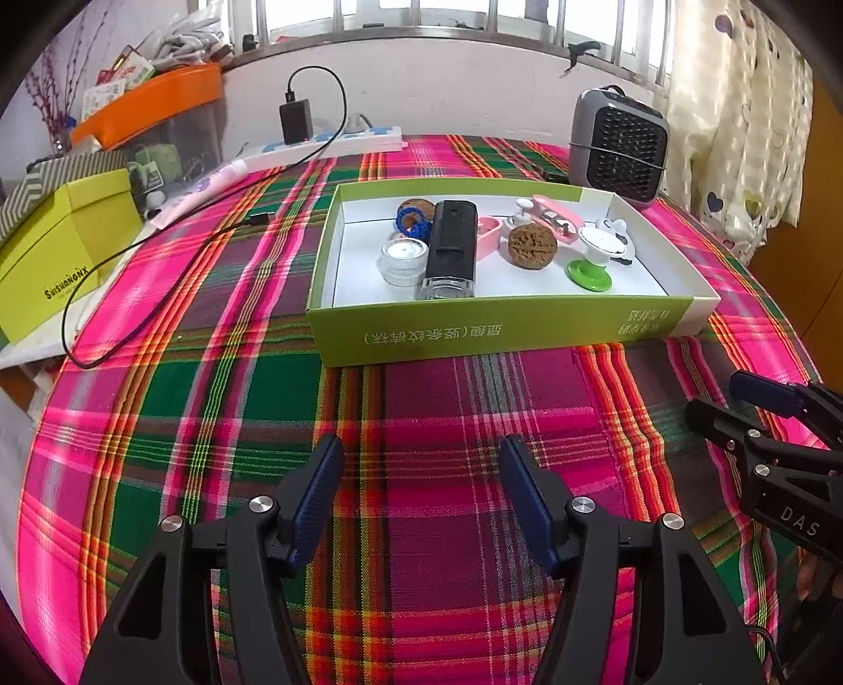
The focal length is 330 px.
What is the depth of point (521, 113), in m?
0.478
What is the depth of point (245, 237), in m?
0.235
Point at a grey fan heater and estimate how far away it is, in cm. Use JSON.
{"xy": [619, 148], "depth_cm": 23.6}
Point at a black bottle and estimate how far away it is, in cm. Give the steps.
Location: (451, 248)
Edge pixels: (428, 248), (476, 252)
Size in the image = √((476 − 428)² + (252 − 248)²) = 48 px
Physical size ≈ 2.5 cm
Distance = focal length × physical size / size in the image = 330 × 2.5 / 48 = 17.2 cm
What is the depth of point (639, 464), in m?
0.116
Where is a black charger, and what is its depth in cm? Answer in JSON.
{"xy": [297, 121], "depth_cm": 34.3}
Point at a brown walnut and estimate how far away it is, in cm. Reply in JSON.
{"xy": [532, 245], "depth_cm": 18.3}
